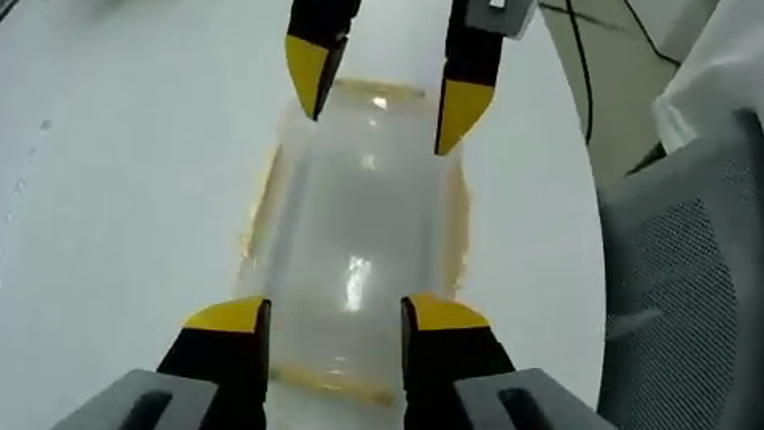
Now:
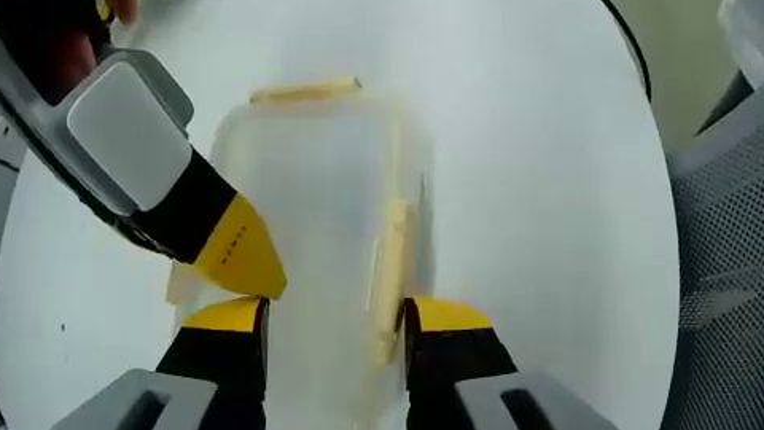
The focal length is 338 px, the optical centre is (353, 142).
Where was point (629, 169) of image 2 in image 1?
[574, 195]
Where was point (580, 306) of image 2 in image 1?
[543, 281]
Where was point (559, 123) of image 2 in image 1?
[530, 156]
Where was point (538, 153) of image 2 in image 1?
[515, 174]
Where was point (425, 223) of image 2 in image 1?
[435, 211]
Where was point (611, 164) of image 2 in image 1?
[563, 190]
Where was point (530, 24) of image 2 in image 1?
[515, 82]
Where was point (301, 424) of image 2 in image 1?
[320, 387]
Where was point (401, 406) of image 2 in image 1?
hidden
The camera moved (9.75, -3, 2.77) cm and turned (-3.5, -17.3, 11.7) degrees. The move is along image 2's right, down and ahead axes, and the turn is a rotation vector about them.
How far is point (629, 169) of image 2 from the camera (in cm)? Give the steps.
Match in image 1: (574, 195)
Lens distortion: too large to triangulate
Depth by eye ≈ 15.0 cm
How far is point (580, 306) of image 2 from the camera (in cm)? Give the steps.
Match in image 1: (543, 281)
Lens distortion: too large to triangulate
Depth by eye ≈ 13.2 cm
